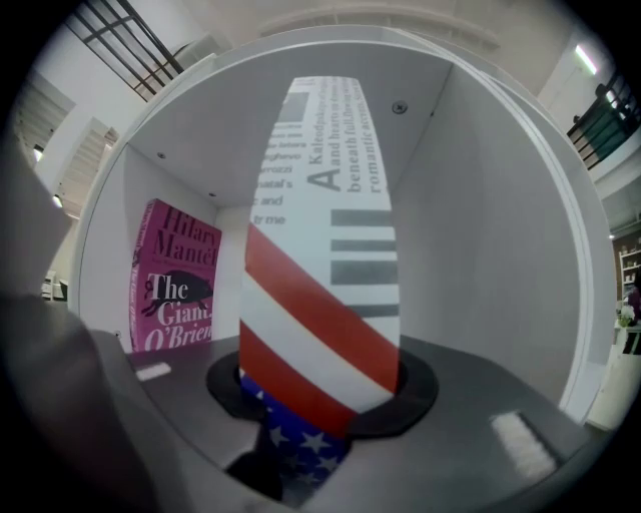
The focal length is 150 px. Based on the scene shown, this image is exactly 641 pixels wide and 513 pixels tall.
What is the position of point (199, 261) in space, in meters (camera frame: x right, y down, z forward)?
(-0.236, 0.014, 0.244)

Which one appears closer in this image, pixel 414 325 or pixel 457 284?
pixel 457 284

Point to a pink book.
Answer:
(176,281)

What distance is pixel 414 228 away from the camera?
0.162 metres

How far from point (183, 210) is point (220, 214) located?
0.092m

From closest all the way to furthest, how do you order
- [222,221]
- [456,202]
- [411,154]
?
[456,202] < [411,154] < [222,221]

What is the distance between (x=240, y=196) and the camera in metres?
0.263

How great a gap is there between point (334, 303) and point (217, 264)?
33.2 cm

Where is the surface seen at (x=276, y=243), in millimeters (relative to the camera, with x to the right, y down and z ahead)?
(-17, -4, 55)

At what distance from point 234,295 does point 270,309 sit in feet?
0.903

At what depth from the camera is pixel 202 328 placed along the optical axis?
239mm

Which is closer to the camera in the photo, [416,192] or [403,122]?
[403,122]

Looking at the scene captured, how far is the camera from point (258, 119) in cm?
11.7

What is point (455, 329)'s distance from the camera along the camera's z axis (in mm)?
85

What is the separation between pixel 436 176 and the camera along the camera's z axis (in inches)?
4.34

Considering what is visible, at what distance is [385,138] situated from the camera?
13.4 centimetres

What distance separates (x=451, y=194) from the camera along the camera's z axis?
94 mm

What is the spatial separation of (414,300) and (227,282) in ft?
1.064
